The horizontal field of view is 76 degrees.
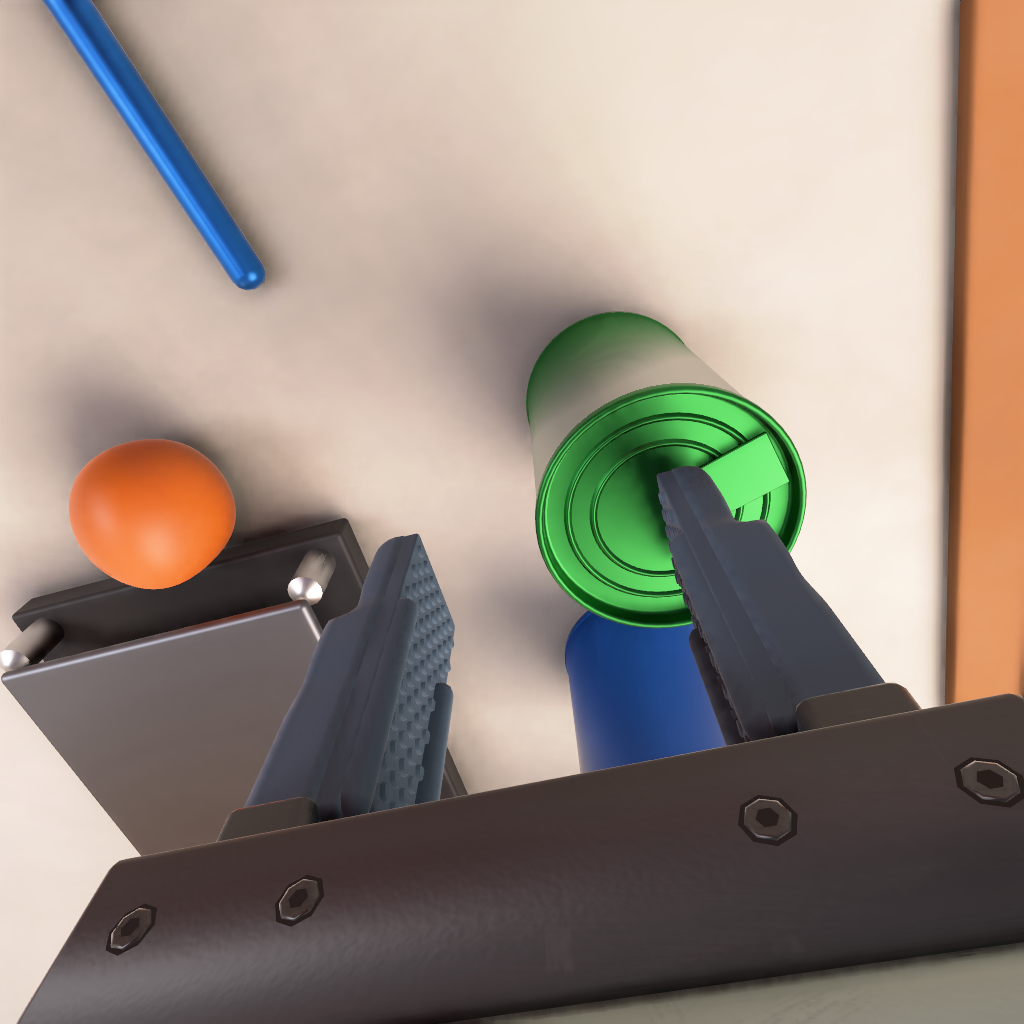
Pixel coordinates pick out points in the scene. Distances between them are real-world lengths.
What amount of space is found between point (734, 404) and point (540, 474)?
4.6cm

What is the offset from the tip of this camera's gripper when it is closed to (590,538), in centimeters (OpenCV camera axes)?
(1.0, -0.4, 0.2)

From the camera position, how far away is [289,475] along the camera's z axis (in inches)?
9.69

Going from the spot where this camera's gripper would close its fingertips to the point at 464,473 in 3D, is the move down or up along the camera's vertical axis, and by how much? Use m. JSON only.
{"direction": "up", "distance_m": 0.024}

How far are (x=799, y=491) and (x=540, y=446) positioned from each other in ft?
0.20

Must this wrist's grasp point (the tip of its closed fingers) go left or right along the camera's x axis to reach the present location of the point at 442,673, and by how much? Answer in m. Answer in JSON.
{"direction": "left", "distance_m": 0.024}

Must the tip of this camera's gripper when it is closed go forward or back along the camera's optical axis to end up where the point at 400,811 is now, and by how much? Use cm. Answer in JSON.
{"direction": "back", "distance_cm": 8.6}

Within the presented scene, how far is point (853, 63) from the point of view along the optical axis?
0.622ft

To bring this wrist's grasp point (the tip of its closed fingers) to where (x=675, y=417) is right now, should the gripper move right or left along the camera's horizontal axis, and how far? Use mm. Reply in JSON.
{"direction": "right", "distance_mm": 27}

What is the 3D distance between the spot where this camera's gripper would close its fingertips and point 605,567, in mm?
16

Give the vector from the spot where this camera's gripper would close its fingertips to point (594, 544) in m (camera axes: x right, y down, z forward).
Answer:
(0.011, -0.002, 0.003)

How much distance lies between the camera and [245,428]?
9.36 inches

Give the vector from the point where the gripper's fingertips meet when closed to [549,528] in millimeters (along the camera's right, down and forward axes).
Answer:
(0, -6, 1)

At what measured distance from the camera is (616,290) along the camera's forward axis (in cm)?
21.7

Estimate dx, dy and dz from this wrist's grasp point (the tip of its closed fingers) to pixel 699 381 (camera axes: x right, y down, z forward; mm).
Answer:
(32, -39, -10)

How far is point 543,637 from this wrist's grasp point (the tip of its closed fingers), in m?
0.14

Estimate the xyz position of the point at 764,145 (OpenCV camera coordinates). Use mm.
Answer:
(77, -112, 199)

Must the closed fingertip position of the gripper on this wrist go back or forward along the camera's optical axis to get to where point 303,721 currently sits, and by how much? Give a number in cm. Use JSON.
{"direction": "back", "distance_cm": 5.3}

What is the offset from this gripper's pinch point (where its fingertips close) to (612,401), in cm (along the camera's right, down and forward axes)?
(1.3, -3.3, -1.5)

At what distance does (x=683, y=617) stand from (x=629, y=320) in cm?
9.9
